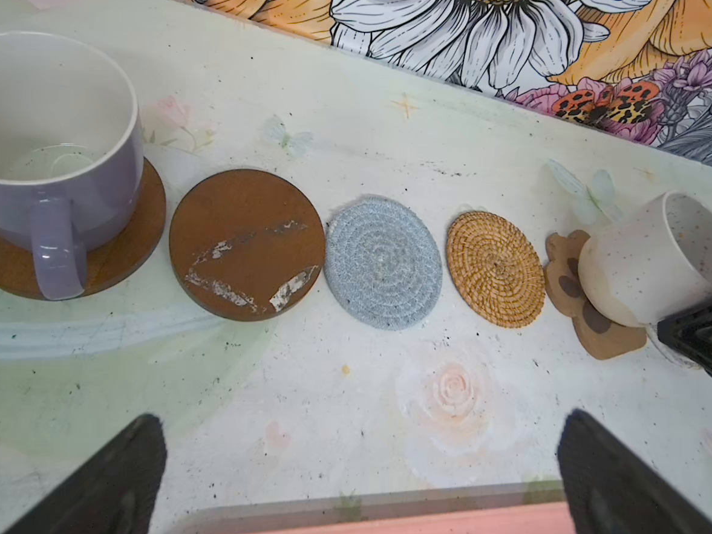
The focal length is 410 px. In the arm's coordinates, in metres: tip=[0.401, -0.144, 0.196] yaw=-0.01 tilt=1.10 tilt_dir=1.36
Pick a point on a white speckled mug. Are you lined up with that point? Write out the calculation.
White speckled mug: pixel (663, 261)
Going straight down, the gripper lands at: (244, 479)
Gap right in the picture ≈ 0.276 m
Gap up in the picture ≈ 0.130 m
Picture right, in the arm's axes = (cos(yaw), sin(yaw)) = (cos(-0.01), sin(-0.01)) = (1.000, -0.010)
Picture up, in the arm's axes = (-sin(yaw), cos(yaw)) = (0.010, 1.000)
Move = gap right × picture right + gap up × picture up = 0.276 × (1.000, -0.010) + 0.130 × (0.010, 1.000) = (0.277, 0.127) m
Target = tip + move = (0.401, -0.144) + (0.277, 0.127) = (0.678, -0.017) m
Length of the move = √(0.277² + 0.127²) = 0.305 m
Lined up (within 0.02 m)? 0.305 ≥ 0.02, so no
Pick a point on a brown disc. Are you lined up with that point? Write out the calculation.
Brown disc: pixel (248, 244)
Going straight down, the gripper lands at: (244, 479)
Gap right in the picture ≈ -0.020 m
Gap up in the picture ≈ 0.132 m
Picture right, in the arm's axes = (cos(yaw), sin(yaw)) = (cos(-0.01), sin(-0.01)) = (1.000, -0.010)
Picture up, in the arm's axes = (-sin(yaw), cos(yaw)) = (0.010, 1.000)
Move = gap right × picture right + gap up × picture up = -0.020 × (1.000, -0.010) + 0.132 × (0.010, 1.000) = (-0.019, 0.132) m
Target = tip + move = (0.401, -0.144) + (-0.019, 0.132) = (0.382, -0.012) m
Length of the move = √((-0.019)² + 0.132²) = 0.133 m
Lined up (within 0.02 m)? 0.133 ≥ 0.02, so no
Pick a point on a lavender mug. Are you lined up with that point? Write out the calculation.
Lavender mug: pixel (26, 127)
Going straight down, the gripper lands at: (244, 479)
Gap right in the picture ≈ -0.159 m
Gap up in the picture ≈ 0.162 m
Picture right, in the arm's axes = (cos(yaw), sin(yaw)) = (cos(-0.01), sin(-0.01)) = (1.000, -0.010)
Picture up, in the arm's axes = (-sin(yaw), cos(yaw)) = (0.010, 1.000)
Move = gap right × picture right + gap up × picture up = -0.159 × (1.000, -0.010) + 0.162 × (0.010, 1.000) = (-0.157, 0.164) m
Target = tip + move = (0.401, -0.144) + (-0.157, 0.164) = (0.244, 0.020) m
Length of the move = √((-0.157)² + 0.164²) = 0.227 m
Lined up (within 0.02 m)? 0.227 ≥ 0.02, so no
